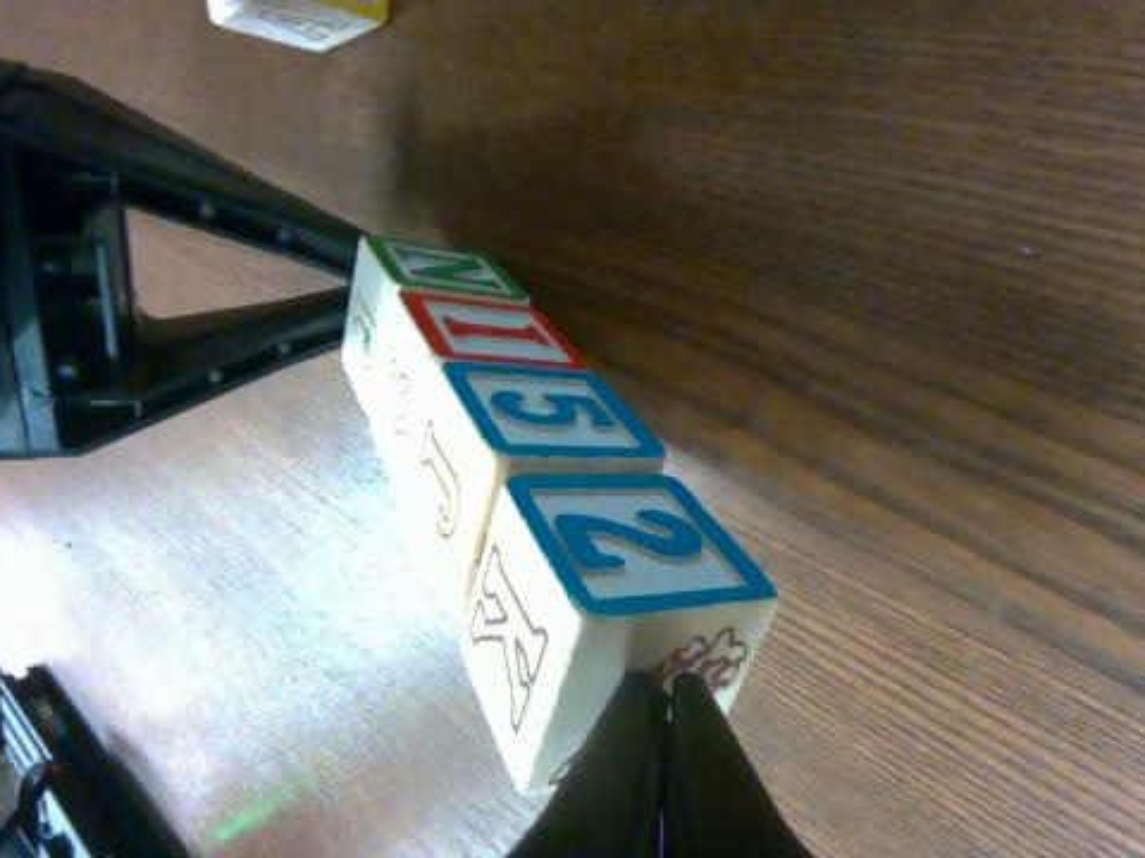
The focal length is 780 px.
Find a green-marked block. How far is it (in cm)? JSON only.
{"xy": [437, 270], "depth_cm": 15.8}
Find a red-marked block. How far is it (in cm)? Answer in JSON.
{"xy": [475, 330], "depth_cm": 13.7}
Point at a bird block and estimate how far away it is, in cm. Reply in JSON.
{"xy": [619, 585], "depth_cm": 9.1}
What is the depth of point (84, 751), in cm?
44.0
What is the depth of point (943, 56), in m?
0.118
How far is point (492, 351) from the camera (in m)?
0.132
